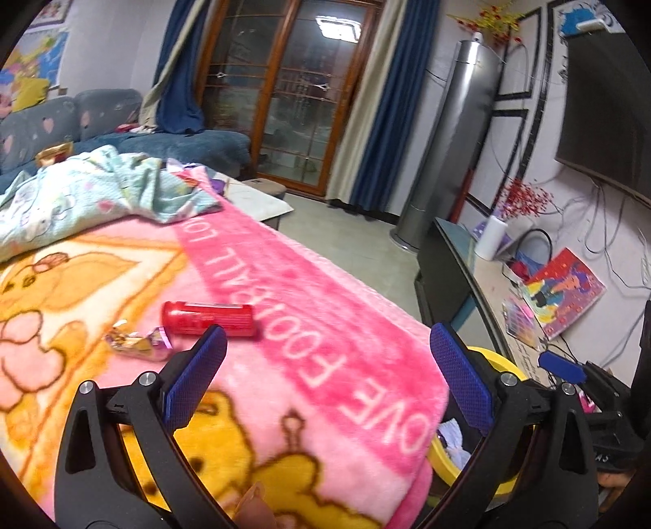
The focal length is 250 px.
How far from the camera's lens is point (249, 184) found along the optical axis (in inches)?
63.18

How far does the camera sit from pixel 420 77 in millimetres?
1514

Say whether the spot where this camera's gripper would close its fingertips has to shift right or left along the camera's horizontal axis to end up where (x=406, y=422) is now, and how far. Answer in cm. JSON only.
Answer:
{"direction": "right", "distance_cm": 7.7}

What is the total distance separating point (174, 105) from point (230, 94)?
0.60 meters

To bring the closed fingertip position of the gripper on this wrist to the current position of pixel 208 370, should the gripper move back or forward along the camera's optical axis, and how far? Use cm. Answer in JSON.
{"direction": "back", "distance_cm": 4.5}

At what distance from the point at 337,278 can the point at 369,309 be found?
6.9 cm

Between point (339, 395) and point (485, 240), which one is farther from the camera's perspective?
point (485, 240)

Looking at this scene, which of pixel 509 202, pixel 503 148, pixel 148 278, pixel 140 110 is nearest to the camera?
pixel 148 278

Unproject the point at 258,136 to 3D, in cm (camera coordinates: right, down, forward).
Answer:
(-65.3, -121.8, 220.7)

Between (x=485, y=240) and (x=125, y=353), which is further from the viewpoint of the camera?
(x=485, y=240)

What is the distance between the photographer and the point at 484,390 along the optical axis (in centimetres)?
6.0

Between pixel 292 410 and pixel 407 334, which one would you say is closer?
pixel 292 410

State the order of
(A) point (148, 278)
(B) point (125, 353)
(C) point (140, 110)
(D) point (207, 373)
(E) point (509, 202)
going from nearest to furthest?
(D) point (207, 373) → (B) point (125, 353) → (A) point (148, 278) → (E) point (509, 202) → (C) point (140, 110)

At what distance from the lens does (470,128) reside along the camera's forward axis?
1.44 meters

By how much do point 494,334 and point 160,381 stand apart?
0.79 m

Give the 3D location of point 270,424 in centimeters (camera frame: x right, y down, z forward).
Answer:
(-4.5, 13.5, 16.9)

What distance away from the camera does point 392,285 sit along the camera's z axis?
1455 millimetres

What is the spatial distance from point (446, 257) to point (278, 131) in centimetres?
202.9

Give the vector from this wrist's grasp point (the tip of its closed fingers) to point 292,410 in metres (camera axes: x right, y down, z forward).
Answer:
(-0.027, 0.094, 0.054)

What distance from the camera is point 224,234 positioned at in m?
0.39

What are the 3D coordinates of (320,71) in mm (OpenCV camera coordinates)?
(-45, -1792, 1903)

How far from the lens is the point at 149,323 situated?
210mm

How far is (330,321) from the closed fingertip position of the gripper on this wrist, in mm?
166

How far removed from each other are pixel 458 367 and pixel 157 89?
2.67 metres

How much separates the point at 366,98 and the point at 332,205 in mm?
1021

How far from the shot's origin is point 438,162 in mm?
1590

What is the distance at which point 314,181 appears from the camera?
2426 mm
